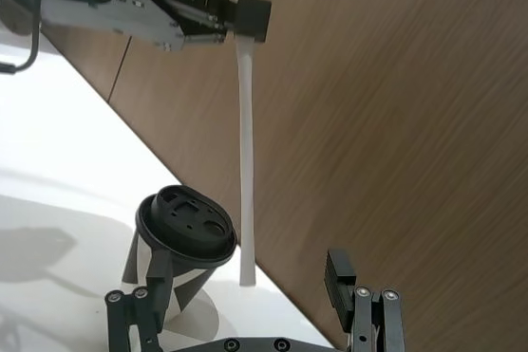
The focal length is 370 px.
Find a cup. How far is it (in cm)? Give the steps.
Position in the image: (182, 227)
Edges: (136, 223), (210, 275)
Size in the image = sqrt((210 - 136)^2 + (275 - 223)^2) = 90 px
Actual size ≈ 7.4 cm
Depth = focal length * actual size / size in the image = 370 * 7.4 / 90 = 30.4 cm
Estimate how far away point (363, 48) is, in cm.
39.0
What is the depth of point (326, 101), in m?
0.420
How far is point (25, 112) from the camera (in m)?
0.550
